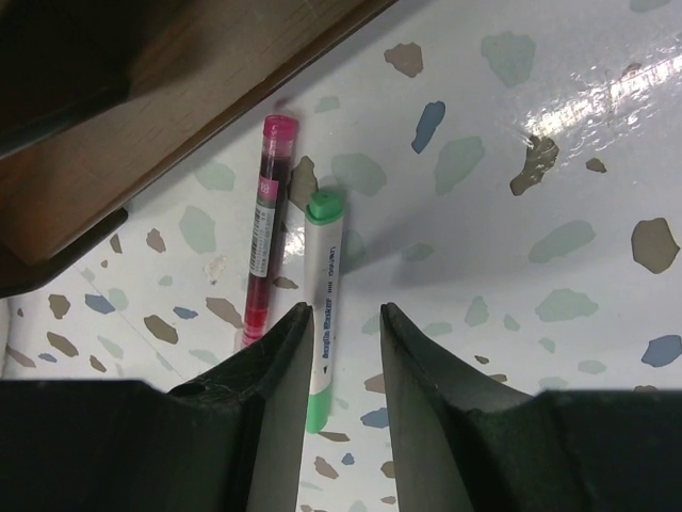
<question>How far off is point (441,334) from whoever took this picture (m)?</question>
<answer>0.167 m.</answer>
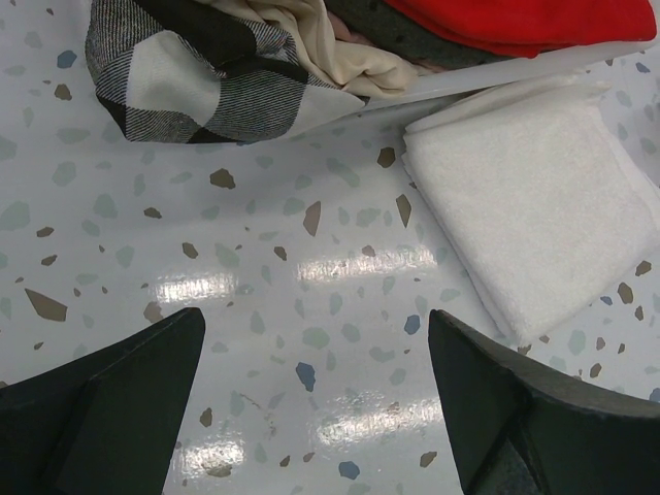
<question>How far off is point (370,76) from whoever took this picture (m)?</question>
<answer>0.194 m.</answer>
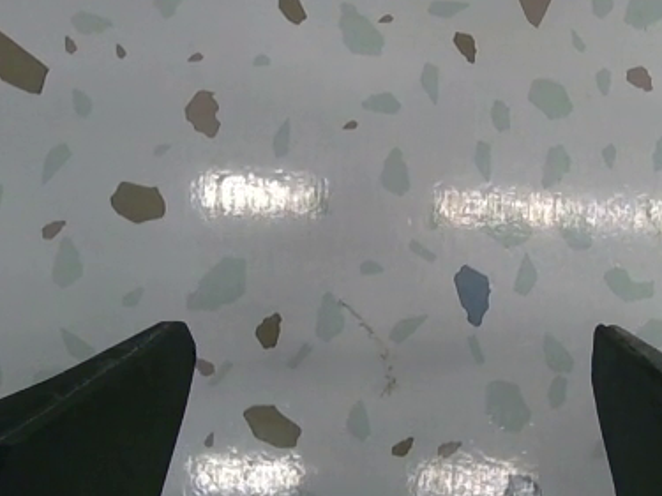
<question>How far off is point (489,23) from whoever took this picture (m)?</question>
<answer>0.249 m.</answer>
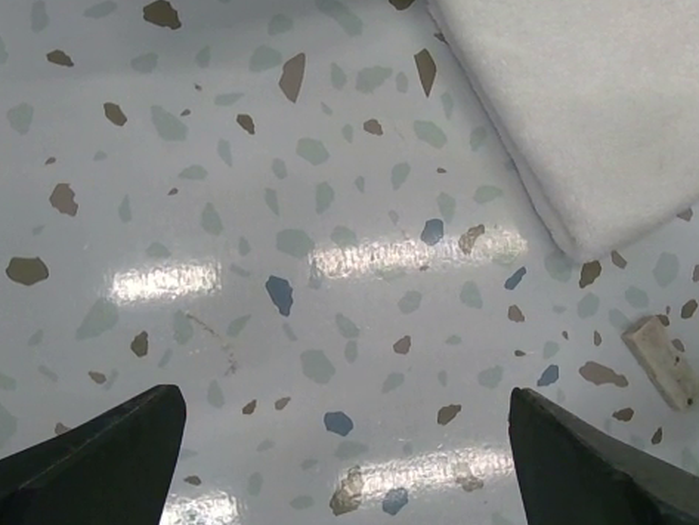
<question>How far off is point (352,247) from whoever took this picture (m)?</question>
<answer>0.310 m.</answer>
